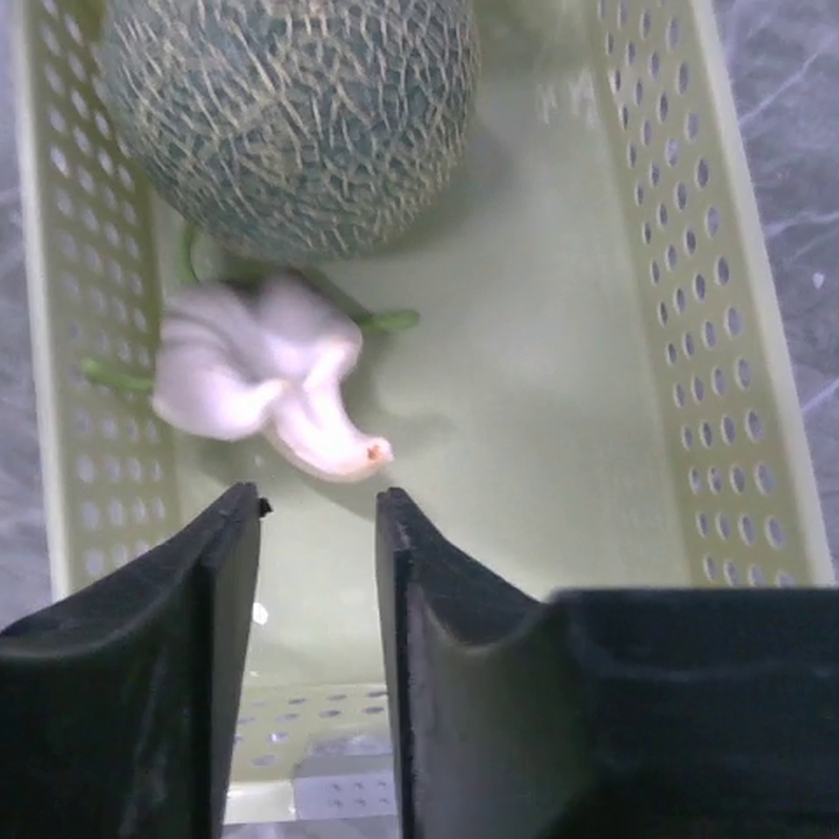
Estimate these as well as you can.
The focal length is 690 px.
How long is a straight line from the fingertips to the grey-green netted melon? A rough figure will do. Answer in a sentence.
The Euclidean distance from the gripper fingertips to the grey-green netted melon is 10 cm.
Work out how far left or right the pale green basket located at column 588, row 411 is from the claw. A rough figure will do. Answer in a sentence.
Compared with the fingertips, the pale green basket sits off to the side by 10 cm right.
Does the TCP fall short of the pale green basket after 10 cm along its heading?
no
